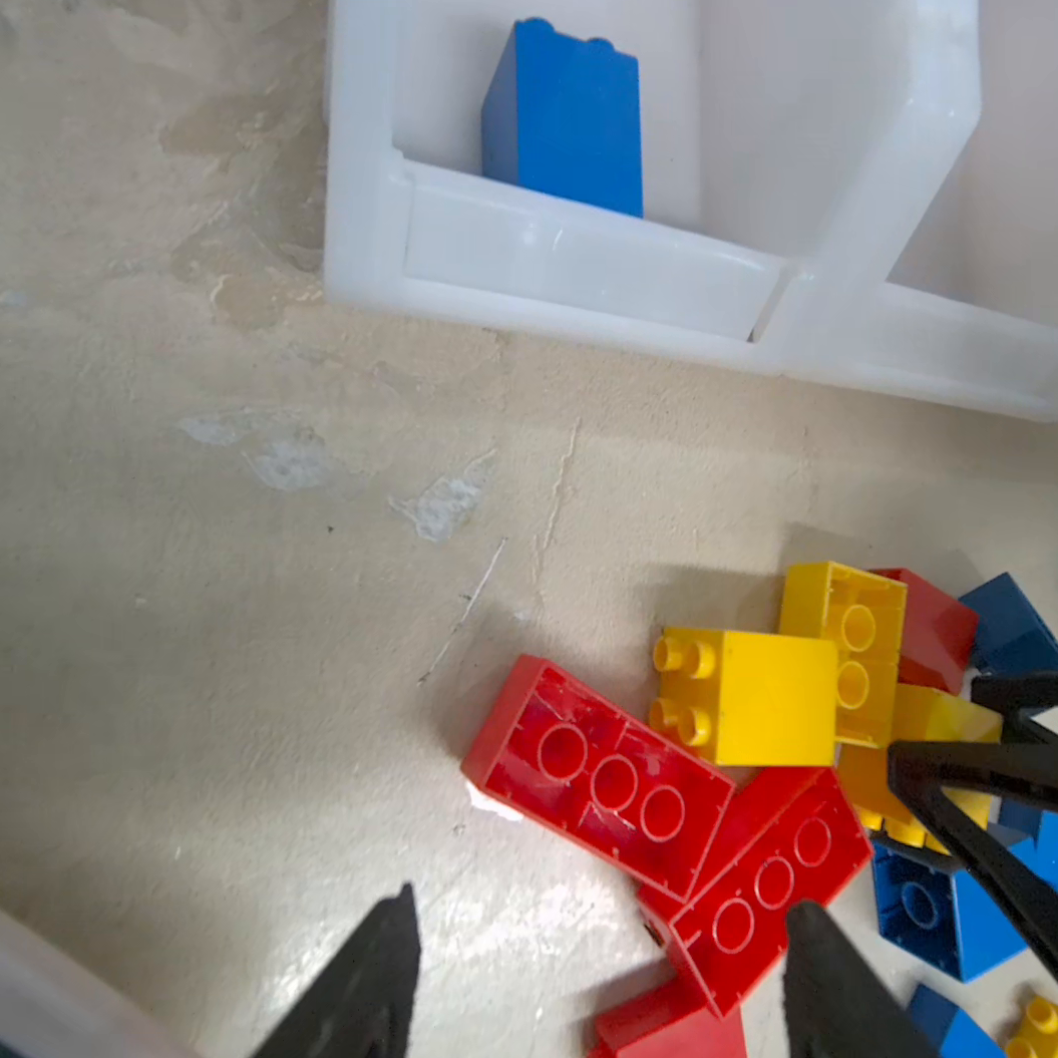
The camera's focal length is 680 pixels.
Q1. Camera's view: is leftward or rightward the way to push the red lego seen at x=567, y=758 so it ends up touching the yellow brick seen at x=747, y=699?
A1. Rightward

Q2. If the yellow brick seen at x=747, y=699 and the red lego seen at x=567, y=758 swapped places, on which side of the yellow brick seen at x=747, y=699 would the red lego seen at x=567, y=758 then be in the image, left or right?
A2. Right

